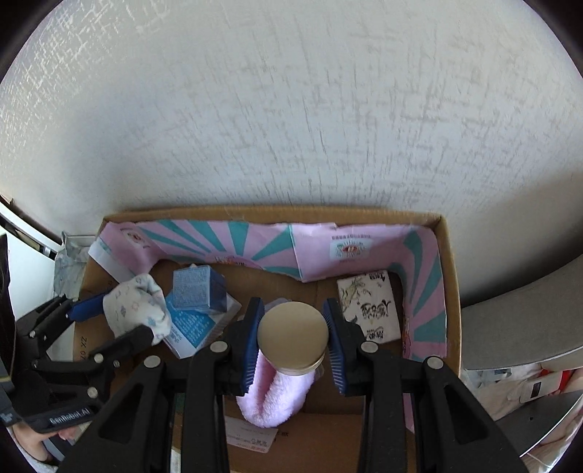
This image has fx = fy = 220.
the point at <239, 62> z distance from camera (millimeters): 61
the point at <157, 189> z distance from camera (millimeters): 144
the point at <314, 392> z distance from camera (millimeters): 160
